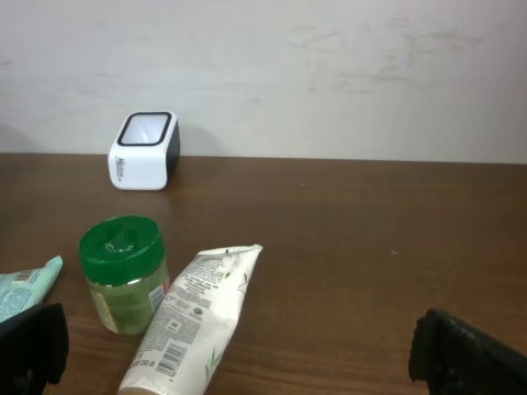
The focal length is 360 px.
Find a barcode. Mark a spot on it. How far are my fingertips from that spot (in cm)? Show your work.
Where the fingertips would meet: at (233, 327), depth ~ 9.5 cm
Barcode: at (175, 352), depth ~ 23.9 cm
Ahead = object depth - fingertip depth = 23.9 - 9.5 = 14.4 cm
Right of the fingertips ~ -3.9 cm
Down from the fingertips ~ 7.0 cm
Straight-line distance = sqrt(ahead**2 + right**2 + down**2) = sqrt(14.4**2 + (-3.9)**2 + 7.0**2) = 16.5 cm
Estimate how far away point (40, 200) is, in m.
0.537
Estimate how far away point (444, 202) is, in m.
0.475
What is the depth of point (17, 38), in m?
0.610
